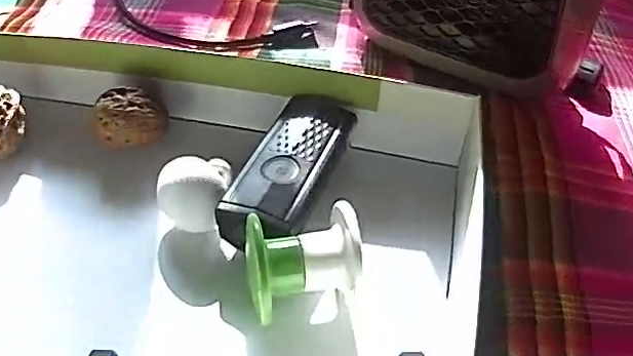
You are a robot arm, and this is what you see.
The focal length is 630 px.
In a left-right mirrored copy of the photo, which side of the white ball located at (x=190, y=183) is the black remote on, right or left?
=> left
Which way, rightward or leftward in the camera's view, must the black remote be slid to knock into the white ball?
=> leftward
